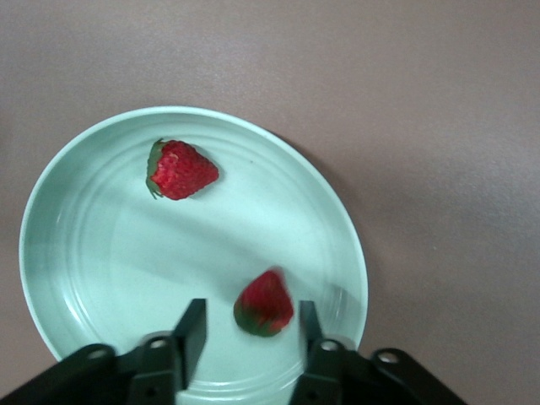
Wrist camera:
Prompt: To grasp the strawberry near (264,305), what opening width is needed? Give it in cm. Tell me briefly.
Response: A grasp on the strawberry near (264,305) requires a jaw opening of about 3.5 cm.

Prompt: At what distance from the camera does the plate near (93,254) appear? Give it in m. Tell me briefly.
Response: From the viewpoint of this photo, the plate near (93,254) is 0.203 m away.

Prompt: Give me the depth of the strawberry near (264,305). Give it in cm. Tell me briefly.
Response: Looking through the camera, the strawberry near (264,305) is about 17.8 cm away.

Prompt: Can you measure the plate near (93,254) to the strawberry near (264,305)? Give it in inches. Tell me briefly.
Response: The Euclidean distance from the plate near (93,254) to the strawberry near (264,305) measures 4.4 in.

